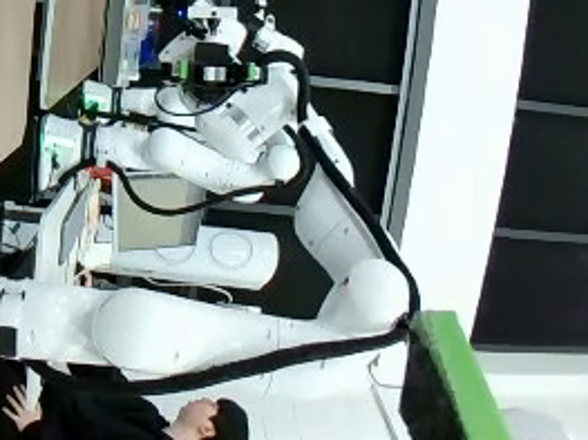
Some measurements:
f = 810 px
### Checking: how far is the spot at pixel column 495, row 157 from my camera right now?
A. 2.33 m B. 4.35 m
B. 4.35 m

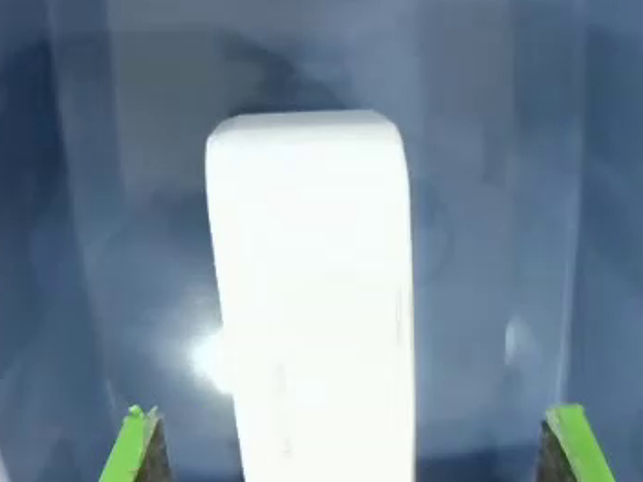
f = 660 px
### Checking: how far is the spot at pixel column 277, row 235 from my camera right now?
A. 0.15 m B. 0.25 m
A. 0.15 m

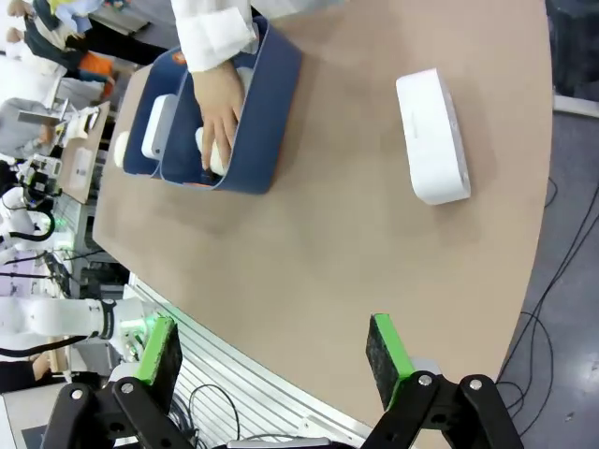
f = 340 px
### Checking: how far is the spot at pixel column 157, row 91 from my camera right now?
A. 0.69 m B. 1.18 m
A. 0.69 m

